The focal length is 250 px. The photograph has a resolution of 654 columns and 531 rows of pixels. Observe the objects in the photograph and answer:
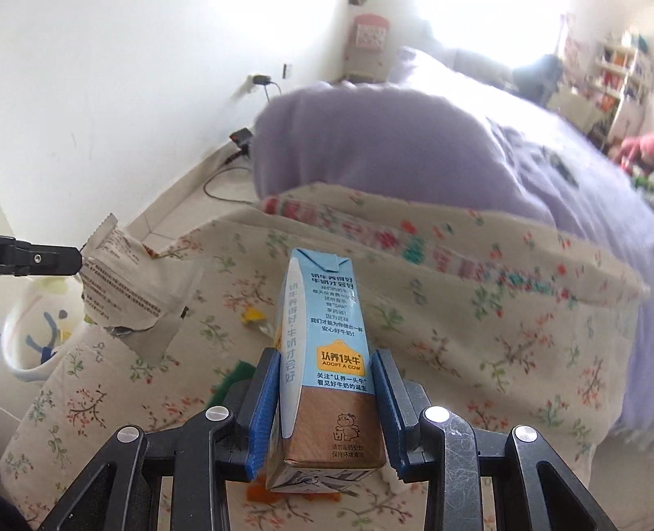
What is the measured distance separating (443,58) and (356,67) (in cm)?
82.2

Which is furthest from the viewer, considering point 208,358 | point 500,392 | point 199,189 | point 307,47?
point 307,47

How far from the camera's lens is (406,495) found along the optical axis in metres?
0.156

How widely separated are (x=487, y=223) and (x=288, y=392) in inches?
6.74

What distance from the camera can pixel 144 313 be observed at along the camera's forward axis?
234 millimetres

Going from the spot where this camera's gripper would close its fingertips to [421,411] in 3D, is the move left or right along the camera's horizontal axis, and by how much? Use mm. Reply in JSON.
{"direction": "right", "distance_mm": 25}

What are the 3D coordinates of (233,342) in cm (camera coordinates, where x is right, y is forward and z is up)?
(-8.9, 23.4, -6.3)

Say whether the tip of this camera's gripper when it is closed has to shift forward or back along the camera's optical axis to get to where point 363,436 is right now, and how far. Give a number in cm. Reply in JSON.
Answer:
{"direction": "back", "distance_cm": 4.9}

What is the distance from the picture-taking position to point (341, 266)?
148 mm

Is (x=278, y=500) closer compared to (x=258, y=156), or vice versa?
(x=278, y=500)

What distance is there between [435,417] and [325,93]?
0.808ft

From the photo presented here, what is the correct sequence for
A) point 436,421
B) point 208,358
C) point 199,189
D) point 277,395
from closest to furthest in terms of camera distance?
point 436,421 → point 277,395 → point 208,358 → point 199,189

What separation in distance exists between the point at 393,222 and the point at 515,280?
10.7 cm

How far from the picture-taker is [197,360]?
0.216 metres

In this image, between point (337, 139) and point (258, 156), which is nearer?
point (337, 139)

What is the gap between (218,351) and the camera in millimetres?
225

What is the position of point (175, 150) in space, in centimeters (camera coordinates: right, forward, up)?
(-47.4, 68.5, 37.2)

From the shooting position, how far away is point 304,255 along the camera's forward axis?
0.148m

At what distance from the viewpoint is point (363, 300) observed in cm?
21.2

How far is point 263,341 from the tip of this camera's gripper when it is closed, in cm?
12.8

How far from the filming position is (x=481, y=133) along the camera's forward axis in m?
0.187

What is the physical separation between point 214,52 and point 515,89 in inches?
71.40

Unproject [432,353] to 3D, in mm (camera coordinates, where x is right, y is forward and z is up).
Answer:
(78, 197, -63)

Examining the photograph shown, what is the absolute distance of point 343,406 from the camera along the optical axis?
8.8 cm

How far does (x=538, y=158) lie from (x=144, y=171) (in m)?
0.868

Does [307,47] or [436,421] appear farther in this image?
[307,47]

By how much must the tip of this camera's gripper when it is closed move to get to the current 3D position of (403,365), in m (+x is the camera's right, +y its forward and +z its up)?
(0.058, 0.080, -0.039)
